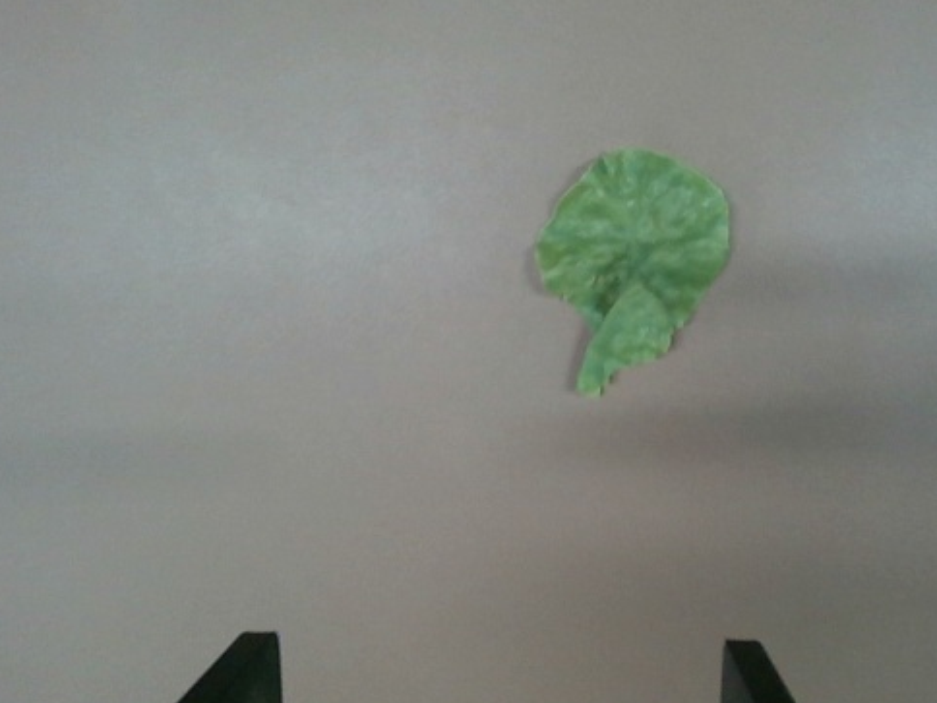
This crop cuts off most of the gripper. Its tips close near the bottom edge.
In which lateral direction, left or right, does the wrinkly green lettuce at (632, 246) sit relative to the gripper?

Right.

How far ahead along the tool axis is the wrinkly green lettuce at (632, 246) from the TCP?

Around 299 mm.

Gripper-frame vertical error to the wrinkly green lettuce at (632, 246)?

Up: 124 mm.

